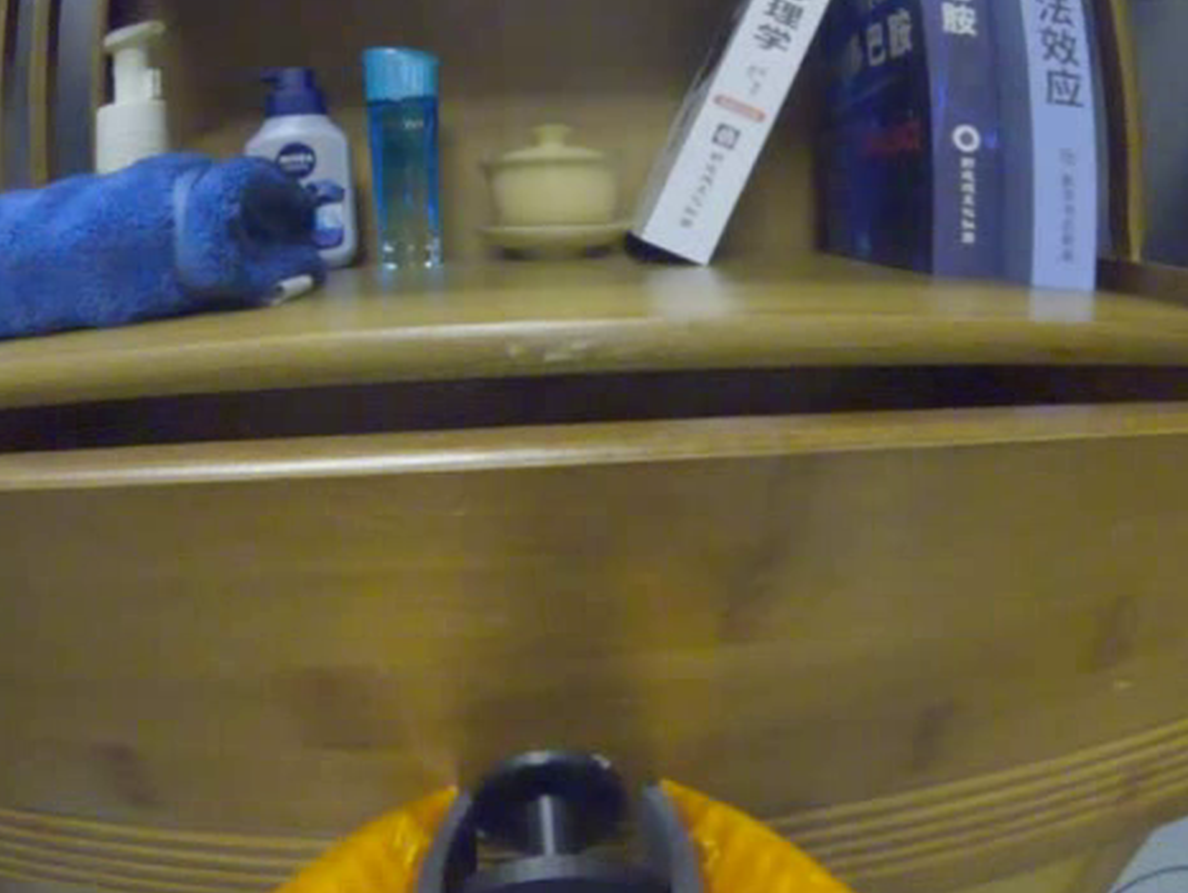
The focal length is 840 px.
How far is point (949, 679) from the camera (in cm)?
15.0
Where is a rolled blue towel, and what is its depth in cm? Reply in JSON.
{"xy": [65, 248], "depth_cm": 22.0}
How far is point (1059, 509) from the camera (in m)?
0.139
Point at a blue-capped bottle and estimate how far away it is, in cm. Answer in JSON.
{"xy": [302, 149], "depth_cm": 41.4}
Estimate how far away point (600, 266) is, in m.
0.379
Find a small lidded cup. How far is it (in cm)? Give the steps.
Pixel: (554, 184)
Endpoints: (490, 191), (618, 191)
Span in pixels = 618 − 490 = 128 px
Actual span ≈ 6.6 cm
Distance from the camera = focal length × actual span / span in pixels = 840 × 6.6 / 128 = 43.3 cm
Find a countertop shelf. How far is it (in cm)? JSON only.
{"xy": [546, 325], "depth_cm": 19.2}
